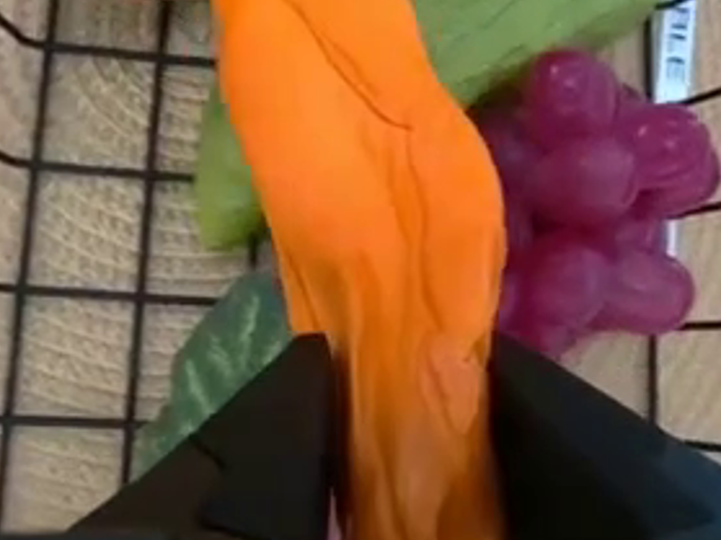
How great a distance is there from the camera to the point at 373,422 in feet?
0.293

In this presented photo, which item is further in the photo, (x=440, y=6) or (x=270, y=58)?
(x=440, y=6)

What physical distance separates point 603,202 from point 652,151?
0.050 ft

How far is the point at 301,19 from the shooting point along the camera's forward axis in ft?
0.330

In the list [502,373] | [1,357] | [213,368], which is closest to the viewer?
[502,373]

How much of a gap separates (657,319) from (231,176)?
0.092 metres

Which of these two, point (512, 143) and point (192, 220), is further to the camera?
point (192, 220)

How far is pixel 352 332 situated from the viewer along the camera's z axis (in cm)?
9.3

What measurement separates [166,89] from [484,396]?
13.2cm

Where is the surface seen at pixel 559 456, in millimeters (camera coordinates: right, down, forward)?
(18, 17, 76)

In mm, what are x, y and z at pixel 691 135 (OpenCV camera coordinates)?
(66, -27, 170)

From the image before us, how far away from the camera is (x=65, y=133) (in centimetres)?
19.1

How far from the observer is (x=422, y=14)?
0.552 ft

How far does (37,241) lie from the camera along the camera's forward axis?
0.187 meters

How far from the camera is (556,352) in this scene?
0.567 feet

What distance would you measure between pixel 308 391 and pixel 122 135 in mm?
126

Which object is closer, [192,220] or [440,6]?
[440,6]

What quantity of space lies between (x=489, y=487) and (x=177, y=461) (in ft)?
0.117

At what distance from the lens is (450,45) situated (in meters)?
0.168

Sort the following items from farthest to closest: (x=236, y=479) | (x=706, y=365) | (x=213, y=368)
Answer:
1. (x=706, y=365)
2. (x=213, y=368)
3. (x=236, y=479)

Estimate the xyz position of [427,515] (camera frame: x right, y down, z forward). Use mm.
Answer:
(7, 25, 87)

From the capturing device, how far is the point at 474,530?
0.289 ft
